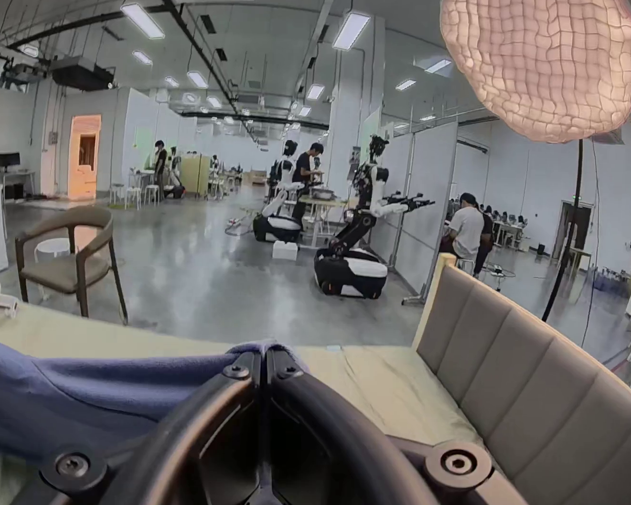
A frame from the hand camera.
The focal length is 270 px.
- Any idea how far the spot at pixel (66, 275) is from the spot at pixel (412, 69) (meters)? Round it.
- They're about 7.91 m apart.
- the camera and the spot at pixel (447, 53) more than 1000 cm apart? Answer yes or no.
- no
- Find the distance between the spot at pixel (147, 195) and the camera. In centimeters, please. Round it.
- It's about 555 cm away.
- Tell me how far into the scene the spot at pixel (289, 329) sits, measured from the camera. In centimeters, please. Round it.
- Its depth is about 189 cm.
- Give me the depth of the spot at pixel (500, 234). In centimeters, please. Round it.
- It's 773 cm away.
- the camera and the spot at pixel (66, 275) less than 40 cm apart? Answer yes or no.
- no
